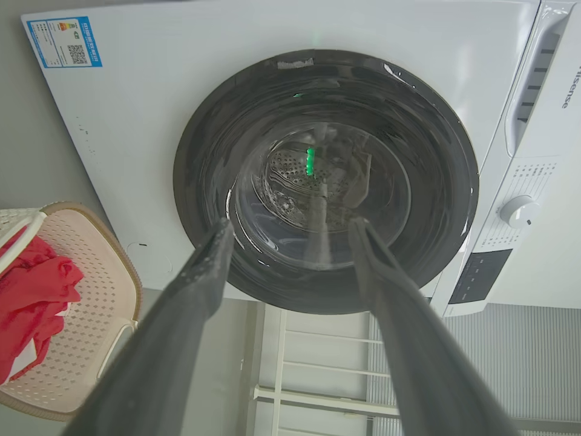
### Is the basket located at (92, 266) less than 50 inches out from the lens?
Yes.

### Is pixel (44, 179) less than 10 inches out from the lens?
No.

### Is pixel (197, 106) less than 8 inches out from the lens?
No.

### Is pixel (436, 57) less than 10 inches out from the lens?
No.

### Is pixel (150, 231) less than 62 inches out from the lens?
Yes.

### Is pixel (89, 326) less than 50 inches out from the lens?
Yes.

